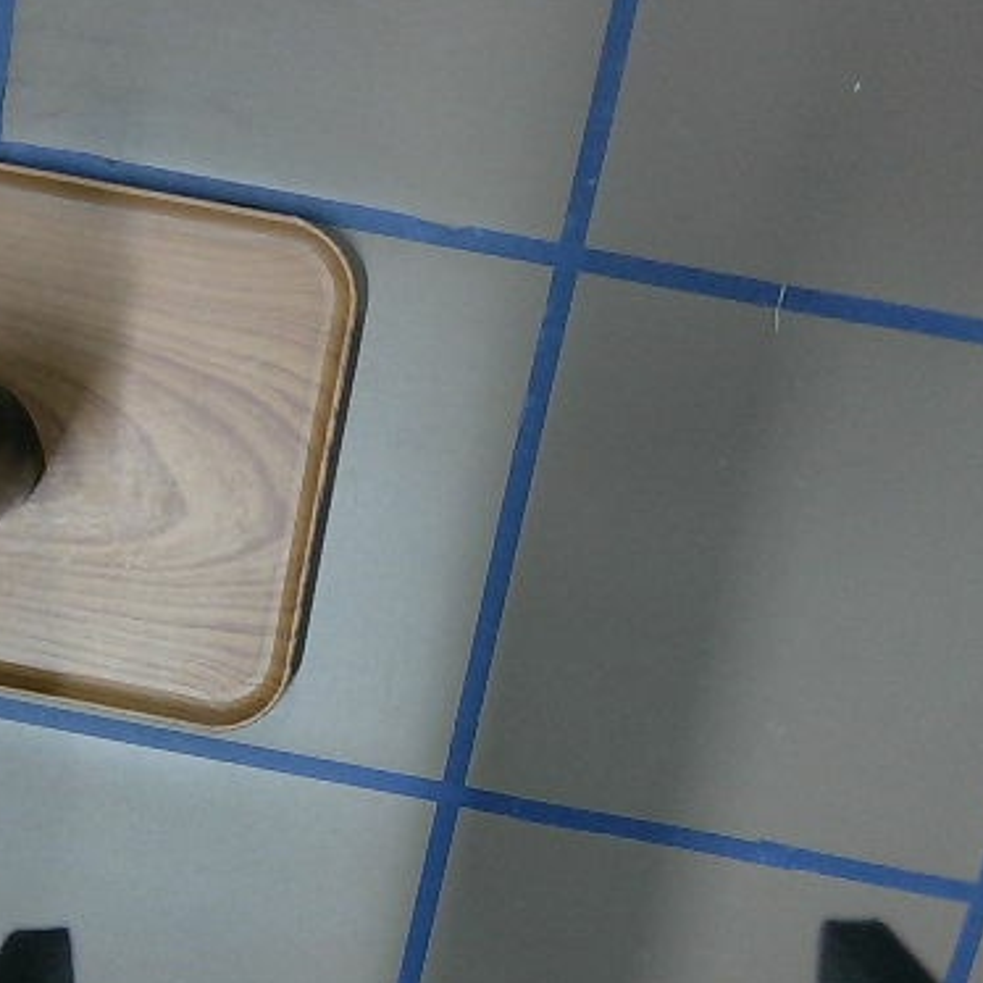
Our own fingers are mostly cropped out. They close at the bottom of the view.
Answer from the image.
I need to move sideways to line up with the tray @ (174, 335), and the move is 83 millimetres to the left.
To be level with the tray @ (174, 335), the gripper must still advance 359 millimetres.
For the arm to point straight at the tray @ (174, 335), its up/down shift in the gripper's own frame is 96 millimetres up.
